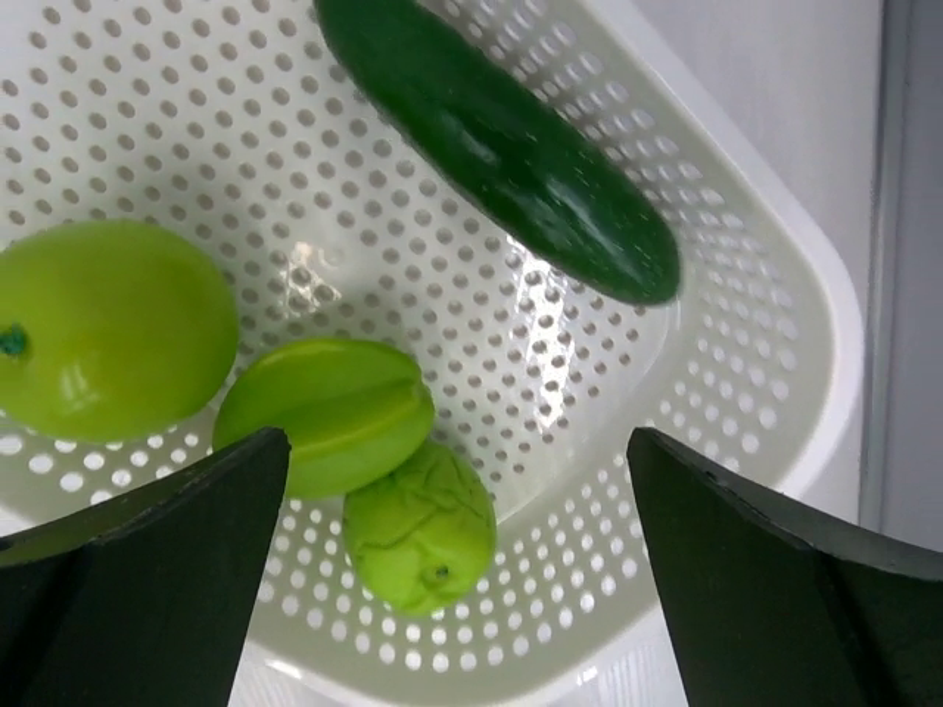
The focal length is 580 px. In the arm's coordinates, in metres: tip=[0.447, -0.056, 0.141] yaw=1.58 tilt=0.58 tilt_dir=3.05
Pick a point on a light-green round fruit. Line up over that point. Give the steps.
Light-green round fruit: at (420, 529)
Going straight down, the gripper lands at: (442, 326)
Error right in the picture ≈ -0.011 m
Error up in the picture ≈ -0.065 m
Picture right, in the arm's axes = (cos(yaw), sin(yaw)) = (cos(1.58), sin(1.58)) = (-0.009, 1.000)
Picture up, in the arm's axes = (-sin(yaw), cos(yaw)) = (-1.000, -0.009)
Move = error right × picture right + error up × picture up = -0.011 × (-0.009, 1.000) + (-0.065) × (-1.000, -0.009) = (0.065, -0.010) m
New position = tip + move = (0.447, -0.056) + (0.065, -0.010) = (0.512, -0.066) m
Distance to move = √(0.065² + (-0.010)²) = 0.066 m
Lined up before the move (within 0.02 m)? 0.066 ≥ 0.02, so no
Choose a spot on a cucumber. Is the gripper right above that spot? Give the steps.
Cucumber: at (506, 150)
Going straight down, the gripper lands at: (442, 326)
Error right in the picture ≈ 0.020 m
Error up in the picture ≈ 0.073 m
Picture right, in the arm's axes = (cos(yaw), sin(yaw)) = (cos(1.58), sin(1.58)) = (-0.009, 1.000)
Picture up, in the arm's axes = (-sin(yaw), cos(yaw)) = (-1.000, -0.009)
Move = error right × picture right + error up × picture up = 0.020 × (-0.009, 1.000) + 0.073 × (-1.000, -0.009) = (-0.073, 0.019) m
New position = tip + move = (0.447, -0.056) + (-0.073, 0.019) = (0.374, -0.037) m
Distance to move = √((-0.073)² + 0.019²) = 0.075 m
Lined up (within 0.02 m)? 0.075 ≥ 0.02, so no
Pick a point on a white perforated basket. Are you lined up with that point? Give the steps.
White perforated basket: at (208, 118)
Going straight down, the gripper lands at: (442, 326)
Error right in the picture ≈ -0.092 m
Error up in the picture ≈ 0.086 m
Picture right, in the arm's axes = (cos(yaw), sin(yaw)) = (cos(1.58), sin(1.58)) = (-0.009, 1.000)
Picture up, in the arm's axes = (-sin(yaw), cos(yaw)) = (-1.000, -0.009)
Move = error right × picture right + error up × picture up = -0.092 × (-0.009, 1.000) + 0.086 × (-1.000, -0.009) = (-0.085, -0.093) m
New position = tip + move = (0.447, -0.056) + (-0.085, -0.093) = (0.362, -0.149) m
Distance to move = √((-0.085)² + (-0.093)²) = 0.126 m
Lined up (within 0.02 m)? 0.126 ≥ 0.02, so no
